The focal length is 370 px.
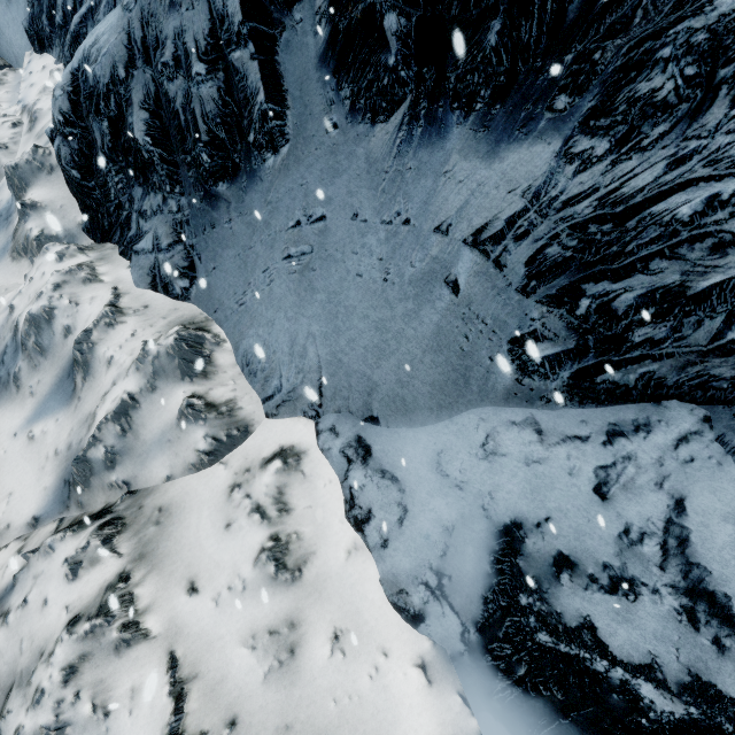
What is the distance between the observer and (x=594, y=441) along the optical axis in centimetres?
312

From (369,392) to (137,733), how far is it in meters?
3.35

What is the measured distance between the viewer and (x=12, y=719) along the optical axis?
3.00 metres

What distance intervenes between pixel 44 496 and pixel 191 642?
9.83ft

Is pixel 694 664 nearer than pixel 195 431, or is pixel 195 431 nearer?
pixel 694 664

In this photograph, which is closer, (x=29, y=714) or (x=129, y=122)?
(x=29, y=714)

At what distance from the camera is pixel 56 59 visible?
35.7 feet

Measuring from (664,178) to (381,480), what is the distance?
11.3ft

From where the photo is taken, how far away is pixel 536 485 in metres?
3.19

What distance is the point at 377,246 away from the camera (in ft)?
13.8

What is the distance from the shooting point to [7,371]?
5.59 meters

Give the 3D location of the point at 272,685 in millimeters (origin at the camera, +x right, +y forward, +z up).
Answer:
(-779, 3023, -2612)

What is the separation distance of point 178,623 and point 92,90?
26.1 ft

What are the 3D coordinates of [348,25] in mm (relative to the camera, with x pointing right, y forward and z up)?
(-227, 4406, 4096)

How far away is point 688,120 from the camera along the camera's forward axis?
8.75ft

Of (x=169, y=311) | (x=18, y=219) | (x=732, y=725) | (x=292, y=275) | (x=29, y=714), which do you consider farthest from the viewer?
(x=18, y=219)

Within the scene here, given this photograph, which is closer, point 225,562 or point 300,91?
point 225,562

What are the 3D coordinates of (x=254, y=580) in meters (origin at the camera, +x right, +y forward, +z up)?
(-1.04, 3.38, -1.96)

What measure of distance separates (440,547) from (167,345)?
148 inches

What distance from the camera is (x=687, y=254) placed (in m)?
2.63

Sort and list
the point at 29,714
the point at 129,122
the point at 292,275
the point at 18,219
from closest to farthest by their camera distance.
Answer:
the point at 29,714
the point at 292,275
the point at 129,122
the point at 18,219

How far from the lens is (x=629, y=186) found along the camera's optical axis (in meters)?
2.88

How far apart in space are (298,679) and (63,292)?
582cm
